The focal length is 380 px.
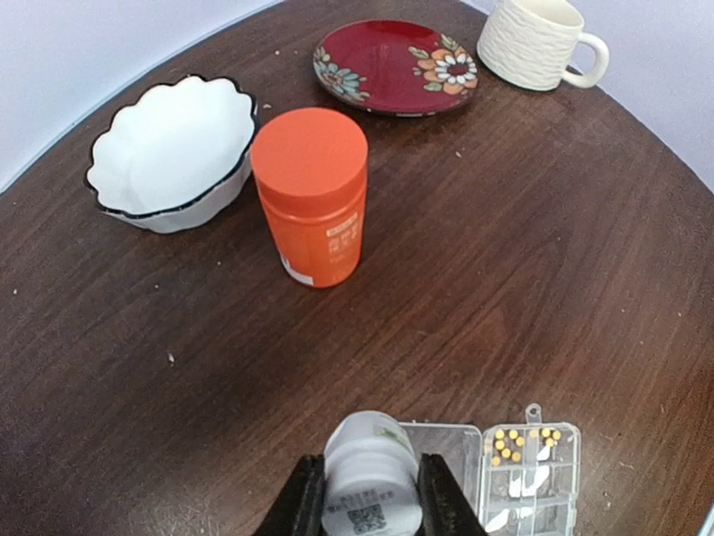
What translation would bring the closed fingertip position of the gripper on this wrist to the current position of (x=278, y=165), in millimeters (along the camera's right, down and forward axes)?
(-39, -101, 58)

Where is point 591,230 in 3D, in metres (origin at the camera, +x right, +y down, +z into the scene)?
(0.189, -0.041, 0.277)

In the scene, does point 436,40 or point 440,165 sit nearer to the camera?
point 440,165

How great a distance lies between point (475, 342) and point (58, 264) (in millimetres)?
330

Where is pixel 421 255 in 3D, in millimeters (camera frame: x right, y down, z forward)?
(37, -17, 258)

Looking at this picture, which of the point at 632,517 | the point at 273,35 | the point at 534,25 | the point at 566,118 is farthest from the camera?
the point at 273,35

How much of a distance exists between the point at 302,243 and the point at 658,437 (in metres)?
0.296

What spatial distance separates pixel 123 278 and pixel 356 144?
0.661 feet

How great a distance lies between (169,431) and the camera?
20.3 cm

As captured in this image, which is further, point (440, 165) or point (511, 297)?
point (440, 165)

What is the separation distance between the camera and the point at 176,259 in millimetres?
246

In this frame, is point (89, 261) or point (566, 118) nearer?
point (89, 261)

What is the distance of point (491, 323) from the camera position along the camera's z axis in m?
0.242

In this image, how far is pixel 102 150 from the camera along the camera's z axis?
231mm

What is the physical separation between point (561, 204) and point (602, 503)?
236 millimetres

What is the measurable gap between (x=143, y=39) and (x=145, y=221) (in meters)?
0.273

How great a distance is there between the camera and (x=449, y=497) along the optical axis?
7.0 cm

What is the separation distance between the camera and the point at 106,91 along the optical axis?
31.9 centimetres

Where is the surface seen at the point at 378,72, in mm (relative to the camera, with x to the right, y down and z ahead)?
(11, -196, 319)

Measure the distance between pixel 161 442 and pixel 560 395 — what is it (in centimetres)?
26.6

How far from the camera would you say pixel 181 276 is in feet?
0.791

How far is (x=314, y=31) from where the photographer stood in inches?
13.94

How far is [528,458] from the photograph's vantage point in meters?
0.197

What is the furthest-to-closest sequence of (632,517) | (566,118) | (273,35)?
(273,35) > (566,118) > (632,517)

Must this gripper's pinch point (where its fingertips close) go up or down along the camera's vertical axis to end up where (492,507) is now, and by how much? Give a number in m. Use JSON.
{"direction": "down", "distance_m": 0.081}

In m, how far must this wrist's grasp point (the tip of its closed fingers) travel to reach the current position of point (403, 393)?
0.132

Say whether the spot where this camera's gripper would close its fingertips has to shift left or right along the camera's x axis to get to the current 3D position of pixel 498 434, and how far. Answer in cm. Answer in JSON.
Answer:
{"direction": "right", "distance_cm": 7.7}
